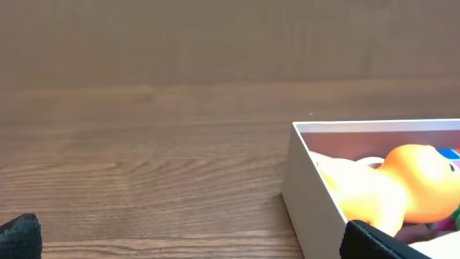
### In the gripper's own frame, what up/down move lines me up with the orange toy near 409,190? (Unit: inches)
Down by 3.6 inches.

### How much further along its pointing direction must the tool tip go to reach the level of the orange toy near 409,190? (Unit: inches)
Roughly 5.2 inches.

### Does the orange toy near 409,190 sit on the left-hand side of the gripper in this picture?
no

